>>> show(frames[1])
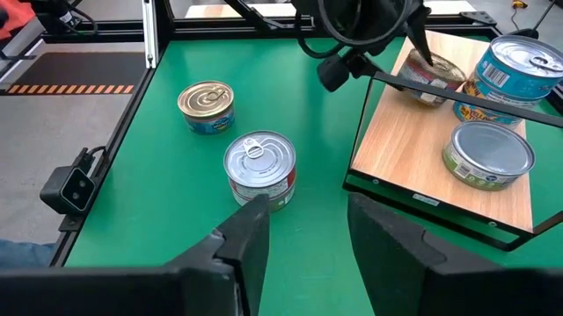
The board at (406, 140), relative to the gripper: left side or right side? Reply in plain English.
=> Looks like right.
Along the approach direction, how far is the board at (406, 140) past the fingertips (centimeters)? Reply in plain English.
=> That'd be 27 cm.
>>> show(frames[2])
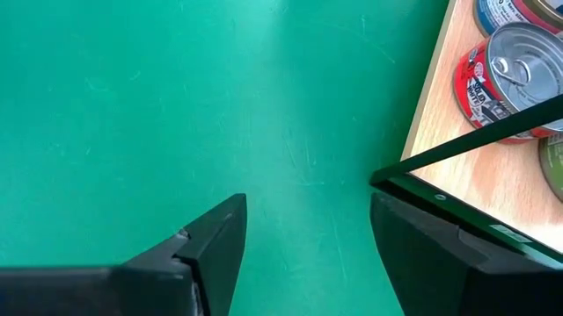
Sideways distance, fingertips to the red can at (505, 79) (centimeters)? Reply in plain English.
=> 14 cm to the right, roughly.
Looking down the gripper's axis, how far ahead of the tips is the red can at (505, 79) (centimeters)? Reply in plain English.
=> Estimated 10 cm.
